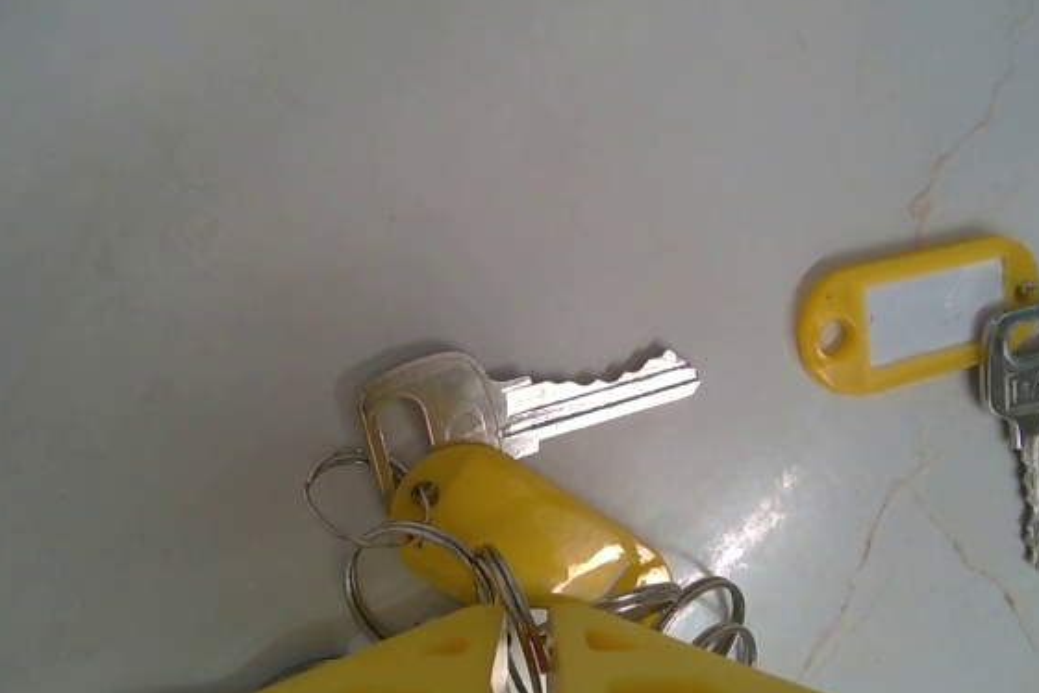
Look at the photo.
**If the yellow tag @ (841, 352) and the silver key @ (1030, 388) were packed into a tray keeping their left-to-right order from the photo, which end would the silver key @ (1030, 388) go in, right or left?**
right

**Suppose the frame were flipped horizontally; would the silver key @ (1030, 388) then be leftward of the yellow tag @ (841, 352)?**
yes

